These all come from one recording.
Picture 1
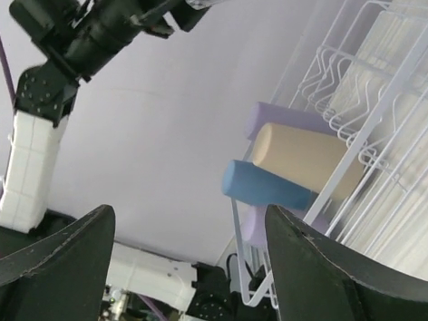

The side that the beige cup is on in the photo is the right.
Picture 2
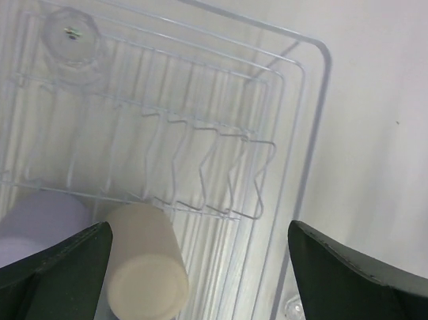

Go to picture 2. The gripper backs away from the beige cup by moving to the right.
